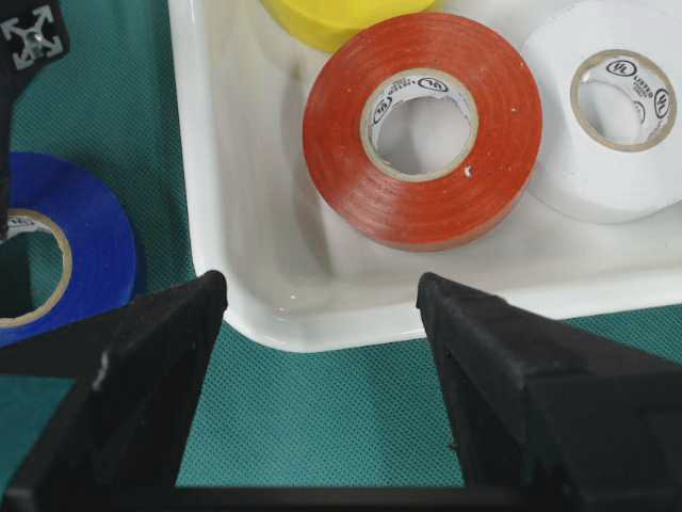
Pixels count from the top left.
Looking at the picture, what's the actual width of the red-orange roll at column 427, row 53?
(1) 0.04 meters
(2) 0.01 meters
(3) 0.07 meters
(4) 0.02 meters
3
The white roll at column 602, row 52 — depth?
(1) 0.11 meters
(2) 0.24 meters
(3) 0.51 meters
2
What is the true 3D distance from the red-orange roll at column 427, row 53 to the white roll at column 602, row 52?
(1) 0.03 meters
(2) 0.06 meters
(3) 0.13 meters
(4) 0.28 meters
2
